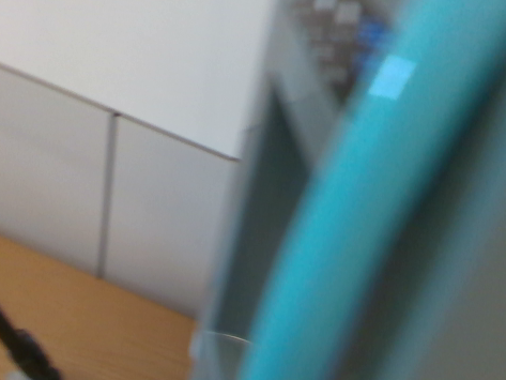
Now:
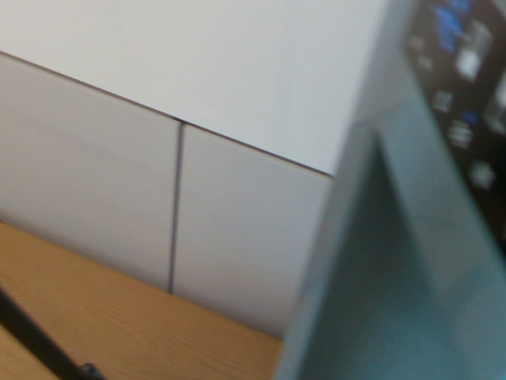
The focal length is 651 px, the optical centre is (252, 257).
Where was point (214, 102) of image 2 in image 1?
[146, 94]
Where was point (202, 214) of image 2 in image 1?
[133, 201]
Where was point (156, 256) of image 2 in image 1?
[87, 243]
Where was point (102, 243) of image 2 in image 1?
[34, 231]
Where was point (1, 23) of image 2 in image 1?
out of view
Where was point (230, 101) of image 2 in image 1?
[161, 93]
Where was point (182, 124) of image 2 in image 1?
[114, 115]
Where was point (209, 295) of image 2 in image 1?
[137, 282]
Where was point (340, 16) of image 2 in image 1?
[258, 19]
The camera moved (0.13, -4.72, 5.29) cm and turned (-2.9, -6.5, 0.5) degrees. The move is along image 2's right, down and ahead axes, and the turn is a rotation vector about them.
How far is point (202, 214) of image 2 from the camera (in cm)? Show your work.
In image 1: (133, 201)
Lens distortion: small
Without the rotation = (133, 201) rotated by (2.9, 6.5, -0.5) degrees = (207, 169)
Disparity in y = 169 - 214 = -45 px
Pixels from centre = 169 - 257 = -88 px
Depth = (focal length * move down - pixels from centre * move ahead) / disparity = (651 * (-4.72) - (-88) * 5.29) / (-45) = (-3072.72 - (-465.52)) / (-45) = -2607.2 / (-45) = 57.9 cm
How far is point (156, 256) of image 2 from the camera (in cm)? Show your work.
In image 1: (87, 243)
Lens distortion: small
Without the rotation = (87, 243) rotated by (2.9, 6.5, -0.5) degrees = (163, 212)
Disparity in y = 212 - 256 = -44 px
Pixels from centre = 212 - 257 = -45 px
Depth = (focal length * move down - pixels from centre * move ahead) / disparity = (651 * (-4.72) - (-45) * 5.29) / (-44) = (-3072.72 - (-238.05)) / (-44) = -2834.67 / (-44) = 64.4 cm
